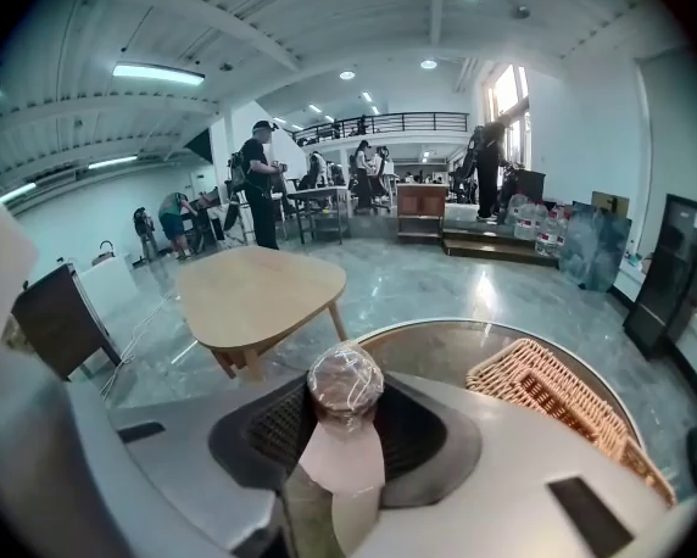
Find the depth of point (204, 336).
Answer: 0.36 m
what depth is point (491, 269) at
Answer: 1.60 m
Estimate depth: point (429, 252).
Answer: 2.09 m
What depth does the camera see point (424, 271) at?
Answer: 1.67 m
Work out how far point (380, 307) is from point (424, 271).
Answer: 0.72 m
